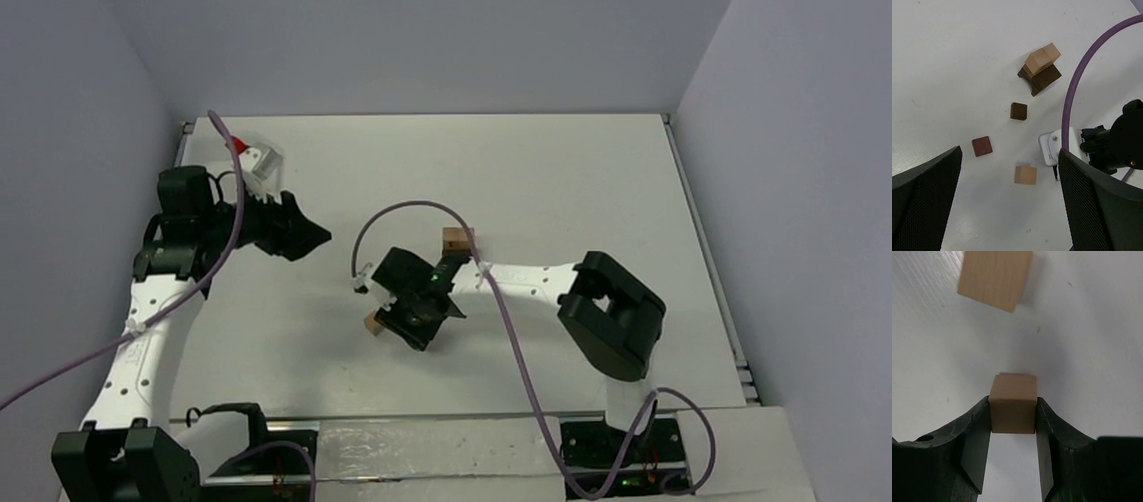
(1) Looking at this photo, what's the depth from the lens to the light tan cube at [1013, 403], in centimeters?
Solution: 12.8
